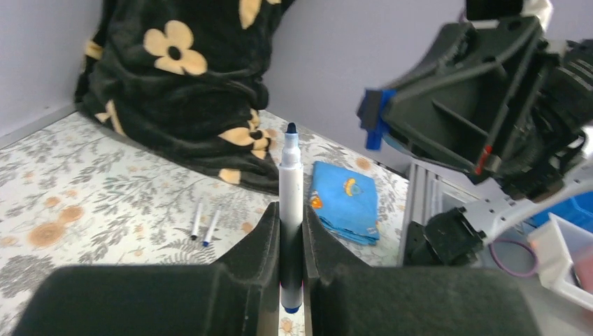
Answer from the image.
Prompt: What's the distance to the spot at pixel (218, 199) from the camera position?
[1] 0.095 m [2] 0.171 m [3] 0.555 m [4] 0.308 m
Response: [3]

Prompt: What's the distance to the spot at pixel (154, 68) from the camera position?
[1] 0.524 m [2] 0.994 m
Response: [1]

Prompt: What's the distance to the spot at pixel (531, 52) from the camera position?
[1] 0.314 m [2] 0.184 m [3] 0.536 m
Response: [2]

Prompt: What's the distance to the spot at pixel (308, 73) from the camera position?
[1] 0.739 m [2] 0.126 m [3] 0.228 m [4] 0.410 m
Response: [1]

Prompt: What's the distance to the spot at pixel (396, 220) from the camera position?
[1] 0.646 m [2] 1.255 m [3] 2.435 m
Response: [1]

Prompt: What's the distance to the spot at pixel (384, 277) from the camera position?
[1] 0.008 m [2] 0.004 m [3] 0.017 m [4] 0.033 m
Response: [4]

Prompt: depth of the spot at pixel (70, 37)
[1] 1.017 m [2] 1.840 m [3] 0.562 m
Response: [3]

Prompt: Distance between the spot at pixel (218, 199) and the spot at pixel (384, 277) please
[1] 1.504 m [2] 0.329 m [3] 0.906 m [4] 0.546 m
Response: [4]

